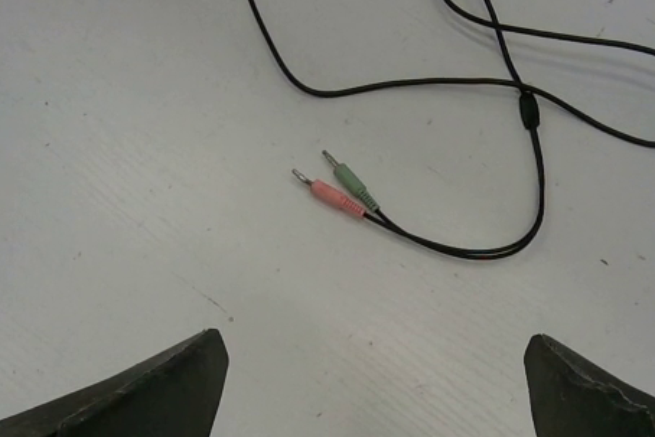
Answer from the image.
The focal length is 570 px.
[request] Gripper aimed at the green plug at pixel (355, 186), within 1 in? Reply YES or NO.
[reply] NO
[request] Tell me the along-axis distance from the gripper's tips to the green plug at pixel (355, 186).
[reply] 6.2 in
